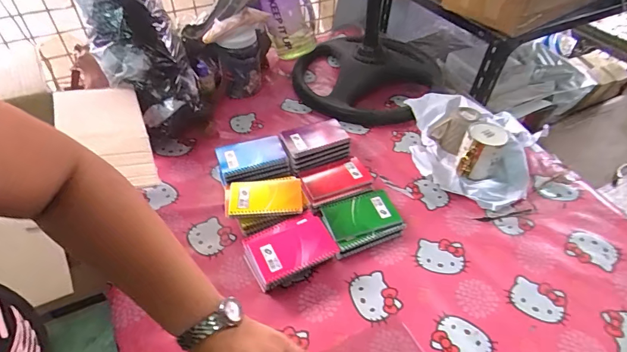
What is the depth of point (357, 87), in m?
0.99
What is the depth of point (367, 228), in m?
0.69
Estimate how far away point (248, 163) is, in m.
0.76
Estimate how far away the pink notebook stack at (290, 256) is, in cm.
65.4
